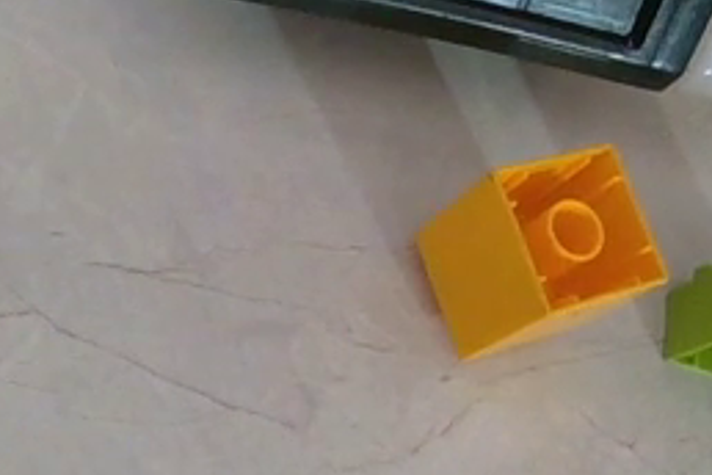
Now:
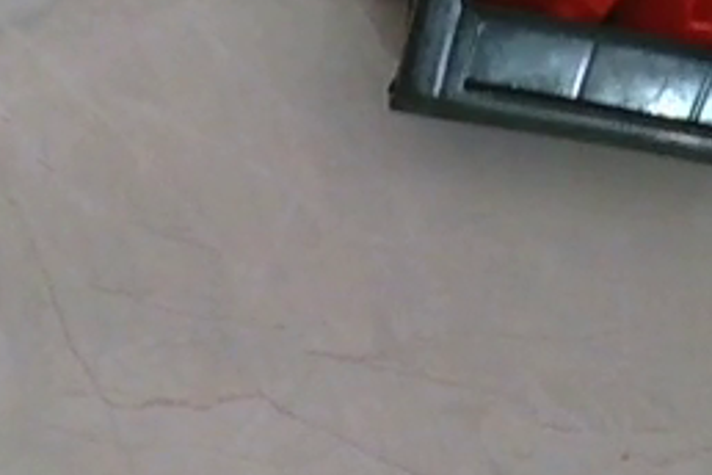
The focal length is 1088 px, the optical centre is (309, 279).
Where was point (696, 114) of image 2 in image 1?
[525, 3]
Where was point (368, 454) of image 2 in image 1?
[160, 378]
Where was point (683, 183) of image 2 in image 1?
[510, 86]
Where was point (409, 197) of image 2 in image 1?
[212, 92]
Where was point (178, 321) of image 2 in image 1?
out of view
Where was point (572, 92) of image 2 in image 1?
out of view
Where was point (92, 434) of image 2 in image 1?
out of view
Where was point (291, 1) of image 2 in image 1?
out of view
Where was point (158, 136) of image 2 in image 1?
out of view
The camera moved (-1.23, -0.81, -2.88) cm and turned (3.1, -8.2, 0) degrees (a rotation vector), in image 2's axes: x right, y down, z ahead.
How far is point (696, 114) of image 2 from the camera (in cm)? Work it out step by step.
Same point in image 1: (525, 3)
Lens distortion: small
With the camera's turn undone = (525, 3) rotated by (-3.1, 8.2, 0) degrees = (689, 55)
Parallax in y = 55 − 114 = -59 px
Pixels from centre = 55 − 279 = -224 px
Depth = (focal length × move down − pixels from centre × move ahead) / parallax = (1088 × (-0.81) − (-224) × (-2.88)) / (-59) = (-881.28 − 645.12) / (-59) = -1526.4 / (-59) = 25.9 cm
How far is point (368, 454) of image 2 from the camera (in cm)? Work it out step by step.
Same point in image 1: (160, 378)
Lens distortion: small
With the camera's turn undone = (160, 378) rotated by (-3.1, 8.2, 0) degrees = (316, 437)
Parallax in x = 316 − 368 = -52 px
Pixels from centre = 316 − 309 = 7 px
Depth = (focal length × move right − pixels from centre × move ahead) / parallax = (1088 × (-1.23) − 7 × (-2.88)) / (-52) = (-1338.24 − (-20.16)) / (-52) = -1318.08 / (-52) = 25.3 cm
